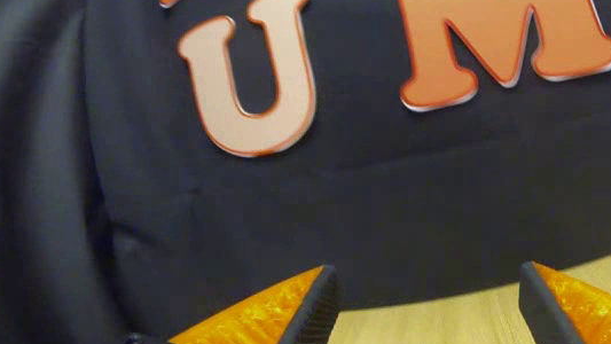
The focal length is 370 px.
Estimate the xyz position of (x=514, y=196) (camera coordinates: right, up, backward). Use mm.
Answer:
(196, -31, -309)

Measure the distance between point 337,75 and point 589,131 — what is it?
0.263 meters

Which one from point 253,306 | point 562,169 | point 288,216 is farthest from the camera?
point 288,216

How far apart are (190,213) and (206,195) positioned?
45mm

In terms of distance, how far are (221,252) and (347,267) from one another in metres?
0.173

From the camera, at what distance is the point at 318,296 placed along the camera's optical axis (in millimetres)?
131

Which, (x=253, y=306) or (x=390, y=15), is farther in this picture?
(x=390, y=15)

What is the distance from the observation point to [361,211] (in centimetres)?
37.5

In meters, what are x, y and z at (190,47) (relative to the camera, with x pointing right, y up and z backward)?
(-0.154, 0.166, -0.424)

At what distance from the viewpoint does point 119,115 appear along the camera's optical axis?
501mm

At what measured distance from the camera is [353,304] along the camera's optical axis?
395 millimetres

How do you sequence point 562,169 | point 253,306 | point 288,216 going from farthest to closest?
point 288,216, point 562,169, point 253,306

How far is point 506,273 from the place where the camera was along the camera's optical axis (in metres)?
0.324

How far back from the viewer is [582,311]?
8.5cm

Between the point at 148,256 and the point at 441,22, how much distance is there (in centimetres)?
54.4

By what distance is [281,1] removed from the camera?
367mm

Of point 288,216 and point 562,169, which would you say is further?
point 288,216

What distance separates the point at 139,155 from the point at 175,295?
24.0cm

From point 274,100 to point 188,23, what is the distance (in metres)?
0.177

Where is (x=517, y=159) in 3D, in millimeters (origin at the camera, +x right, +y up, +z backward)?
(198, 10, -304)

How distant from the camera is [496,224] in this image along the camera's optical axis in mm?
319

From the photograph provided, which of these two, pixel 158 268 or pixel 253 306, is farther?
pixel 158 268

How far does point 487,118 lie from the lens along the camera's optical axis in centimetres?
30.9
